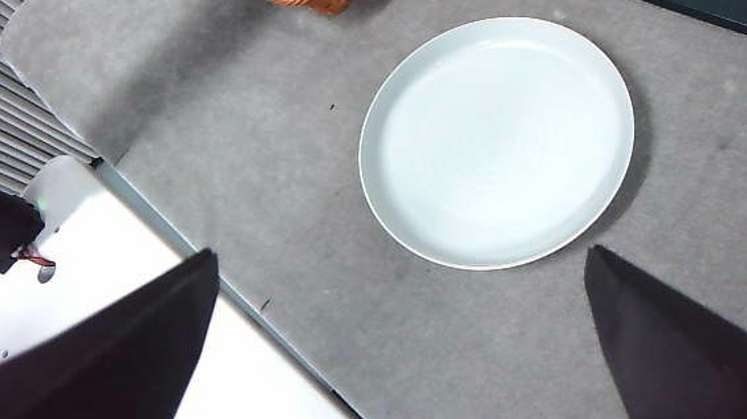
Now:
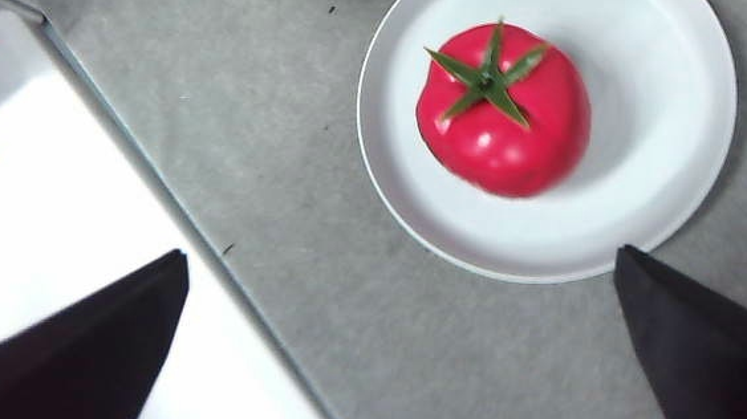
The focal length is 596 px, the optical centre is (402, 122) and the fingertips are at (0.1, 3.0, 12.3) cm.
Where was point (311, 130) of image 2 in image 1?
[324, 197]
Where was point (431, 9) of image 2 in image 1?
[408, 91]
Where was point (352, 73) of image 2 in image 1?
[353, 149]
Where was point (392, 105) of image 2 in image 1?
[387, 165]
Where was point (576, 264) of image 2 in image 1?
[543, 249]
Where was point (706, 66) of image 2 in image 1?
[612, 96]
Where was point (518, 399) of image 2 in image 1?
[517, 371]
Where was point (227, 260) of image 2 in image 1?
[264, 314]
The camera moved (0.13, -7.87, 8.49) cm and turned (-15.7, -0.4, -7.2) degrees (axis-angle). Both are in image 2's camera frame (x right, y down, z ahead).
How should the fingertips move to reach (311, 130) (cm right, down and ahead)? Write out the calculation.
Same point in image 1: (324, 197)
Lens distortion: small
With the camera's turn undone = (324, 197) rotated by (15.7, 0.4, 7.2) degrees = (329, 23)
Parallax in y = 23 - 130 = -107 px
Pixels from centre = 23 - 122 = -99 px
Depth = (focal length · move down - pixels from centre · move ahead) / parallax = (596 · (-7.87) - (-99) · 8.49) / (-107) = (-4690.52 - (-840.51)) / (-107) = -3850.01 / (-107) = 36.0 cm
Right of the camera = (x - centre x) · depth / focal length = (311 - 402) · 36.0 / 596 = -5.5 cm
Down from the camera = (y - centre y) · depth / focal length = (130 - 122) · 36.0 / 596 = 0.5 cm
Offset = (right, down, depth) - fingertips = (-5.5, 0.5, 36.0) - (0.1, 3.0, 12.3) = (-5.6, -2.5, 23.7) cm
Between the fingers? no
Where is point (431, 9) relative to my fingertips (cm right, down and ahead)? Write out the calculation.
Same point in image 1: (408, 91)
Lens distortion: small
With the camera's turn undone = (408, 91) rotated by (15.7, 0.4, 7.2) degrees = (427, -78)
Parallax in y = -78 - 9 = -87 px
Pixels from centre = -78 - 122 = -200 px
Depth = (focal length · move down - pixels from centre · move ahead) / parallax = (596 · (-7.87) - (-200) · 8.49) / (-87) = (-4690.52 - (-1698)) / (-87) = -2992.52 / (-87) = 34.4 cm
Right of the camera = (x - centre x) · depth / focal length = (431 - 402) · 34.4 / 596 = 1.7 cm
Down from the camera = (y - centre y) · depth / focal length = (9 - 122) · 34.4 / 596 = -6.5 cm
Offset = (right, down, depth) - fingertips = (1.7, -6.5, 34.4) - (0.1, 3.0, 12.3) = (1.6, -9.5, 22.1) cm
Between the fingers? no
